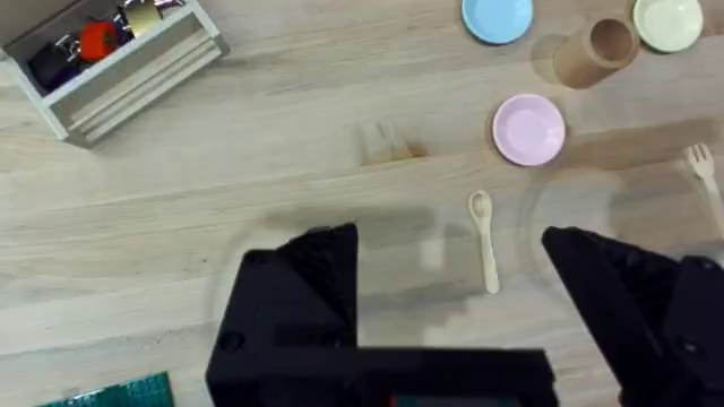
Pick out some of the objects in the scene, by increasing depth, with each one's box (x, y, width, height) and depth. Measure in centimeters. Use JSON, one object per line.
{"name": "red padlock", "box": [80, 21, 39, 41], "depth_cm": 40.6}
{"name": "wooden spoon", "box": [468, 190, 32, 104], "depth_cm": 44.9}
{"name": "pink plate", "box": [493, 94, 73, 72], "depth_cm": 45.1}
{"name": "wooden fork", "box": [686, 144, 38, 95], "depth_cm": 46.1}

